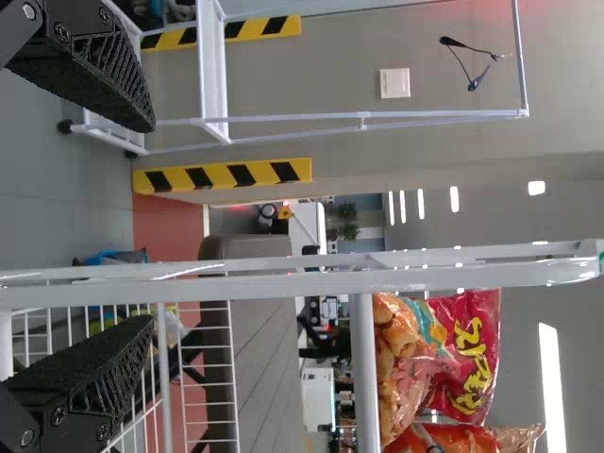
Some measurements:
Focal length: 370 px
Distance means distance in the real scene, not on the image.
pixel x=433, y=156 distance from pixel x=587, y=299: 6.0 ft
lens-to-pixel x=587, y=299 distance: 8.0 ft
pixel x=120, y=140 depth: 4.7 ft
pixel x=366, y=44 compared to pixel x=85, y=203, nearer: pixel x=85, y=203
